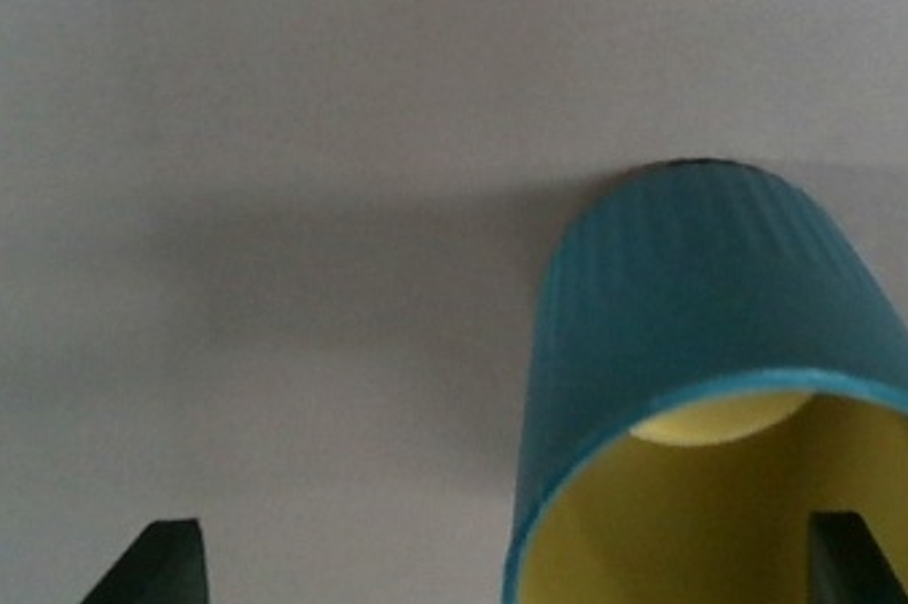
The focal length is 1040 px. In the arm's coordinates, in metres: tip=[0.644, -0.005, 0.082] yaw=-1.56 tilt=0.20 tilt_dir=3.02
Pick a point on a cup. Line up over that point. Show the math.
Cup: at (745, 449)
Where the gripper would land: (507, 535)
Offset right in the image ≈ 0.049 m
Offset up in the image ≈ -0.035 m, ignoring height (the point only appears above the landing spot because of the viewpoint)
Image right, in the arm's axes = (cos(yaw), sin(yaw)) = (cos(-1.56), sin(-1.56)) = (0.011, -1.000)
Image up, in the arm's axes = (-sin(yaw), cos(yaw)) = (1.000, 0.011)
Move = offset right * image right + offset up * image up = 0.049 * (0.011, -1.000) + (-0.035) * (1.000, 0.011) = (-0.034, -0.049) m
Goal = tip + move = (0.644, -0.005) + (-0.034, -0.049) = (0.610, -0.054) m
Length of the move = sqrt((-0.034)^2 + (-0.049)^2) = 0.060 m
Already lined up (within 0.02 m)? 0.060 >= 0.02, so no
